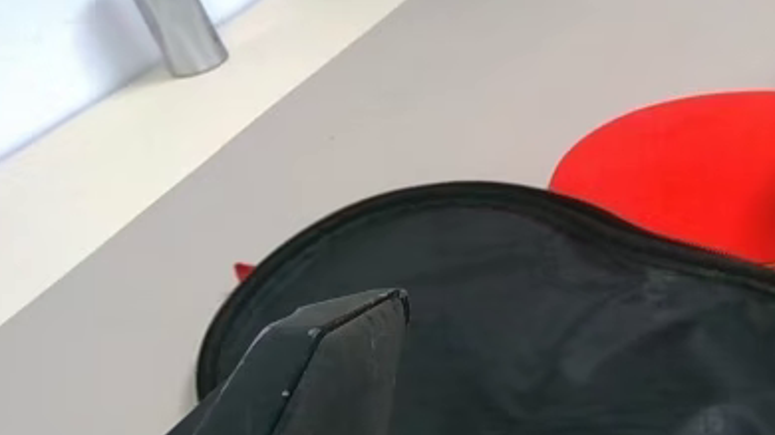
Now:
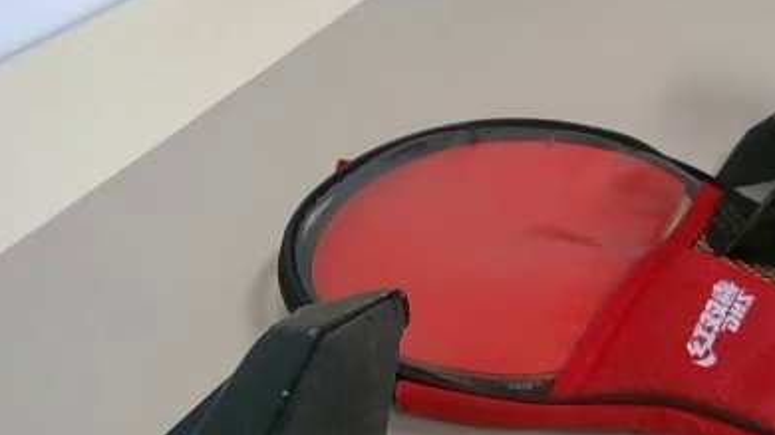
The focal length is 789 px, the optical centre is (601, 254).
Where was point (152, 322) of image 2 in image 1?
out of view
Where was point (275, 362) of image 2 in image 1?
on the gripper
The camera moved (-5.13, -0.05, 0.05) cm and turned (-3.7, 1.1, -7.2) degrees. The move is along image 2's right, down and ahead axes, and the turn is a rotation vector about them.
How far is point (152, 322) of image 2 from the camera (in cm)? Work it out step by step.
In image 1: out of view, so can't triangulate
Depth by eye ≈ 31.3 cm
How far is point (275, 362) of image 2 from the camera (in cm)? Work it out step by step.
In image 1: it moves with the camera, so can't triangulate
Depth by eye ≈ 7.2 cm
